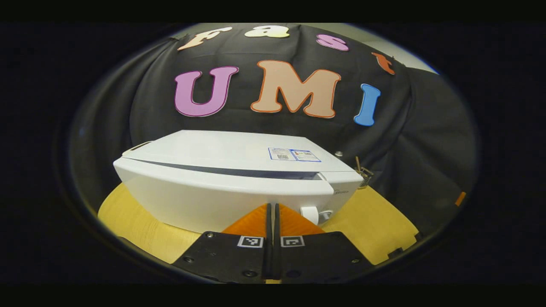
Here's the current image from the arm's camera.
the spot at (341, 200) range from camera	19.7 centimeters
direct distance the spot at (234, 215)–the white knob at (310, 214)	9.3 centimeters
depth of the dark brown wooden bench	dark brown wooden bench not visible
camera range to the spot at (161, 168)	12.6 centimeters
